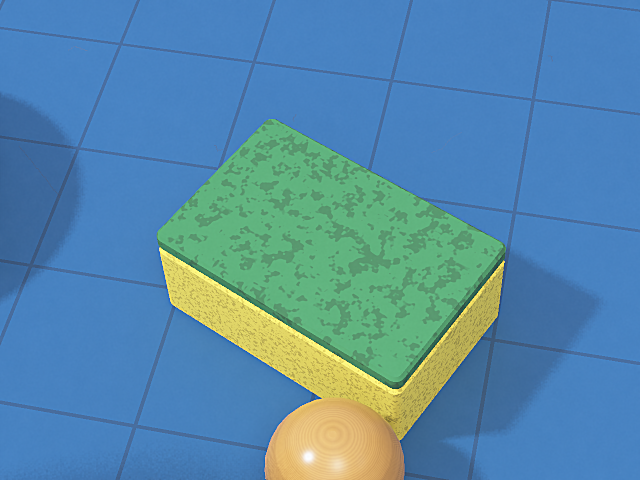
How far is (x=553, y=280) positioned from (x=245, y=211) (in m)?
0.105

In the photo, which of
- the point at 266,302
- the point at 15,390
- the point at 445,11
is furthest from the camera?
the point at 445,11

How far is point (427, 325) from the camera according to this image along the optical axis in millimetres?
409

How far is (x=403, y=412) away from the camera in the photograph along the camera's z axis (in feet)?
1.367

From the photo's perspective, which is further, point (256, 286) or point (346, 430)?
point (256, 286)

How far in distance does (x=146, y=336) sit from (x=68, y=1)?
0.159 m

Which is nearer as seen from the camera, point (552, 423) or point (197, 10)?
point (552, 423)

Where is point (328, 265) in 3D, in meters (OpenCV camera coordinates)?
(0.003, 0.008, 0.423)

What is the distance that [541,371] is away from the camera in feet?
1.455

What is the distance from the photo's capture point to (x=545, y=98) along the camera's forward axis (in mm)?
510

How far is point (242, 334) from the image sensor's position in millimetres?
442

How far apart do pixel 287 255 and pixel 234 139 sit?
0.090 metres

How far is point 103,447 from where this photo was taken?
1.421ft

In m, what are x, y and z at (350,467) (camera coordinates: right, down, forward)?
(0.008, 0.062, 0.385)

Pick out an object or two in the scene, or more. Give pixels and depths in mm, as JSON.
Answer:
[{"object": "sponge", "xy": [332, 273], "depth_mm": 421}]

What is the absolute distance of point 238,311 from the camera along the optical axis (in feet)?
1.417

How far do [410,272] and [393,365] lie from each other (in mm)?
32

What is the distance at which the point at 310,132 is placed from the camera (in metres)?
0.504
